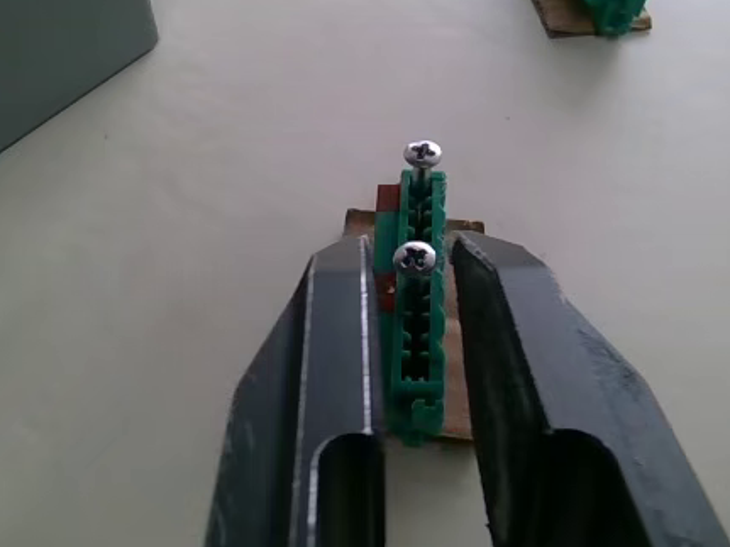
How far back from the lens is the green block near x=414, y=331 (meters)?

0.107

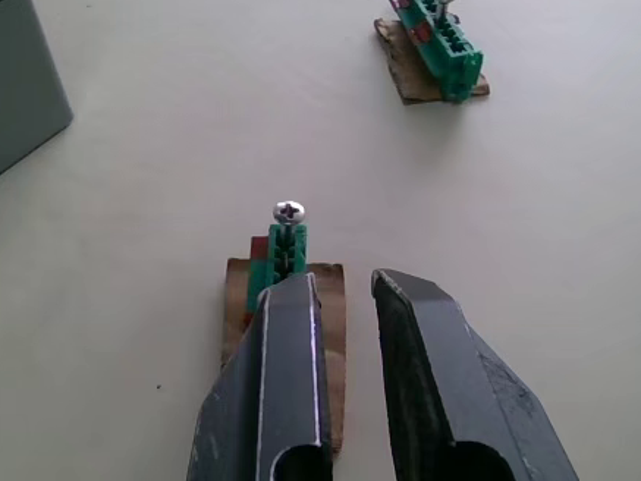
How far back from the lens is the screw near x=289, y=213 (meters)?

0.136

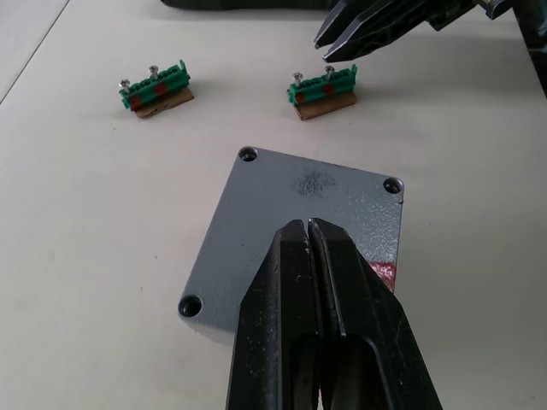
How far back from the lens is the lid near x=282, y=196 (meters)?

0.134

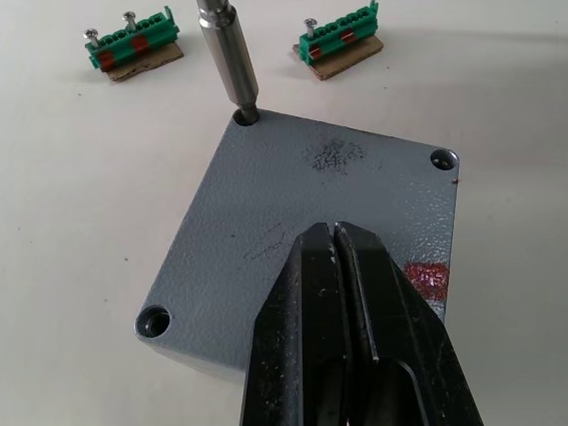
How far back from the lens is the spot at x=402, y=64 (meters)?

0.211

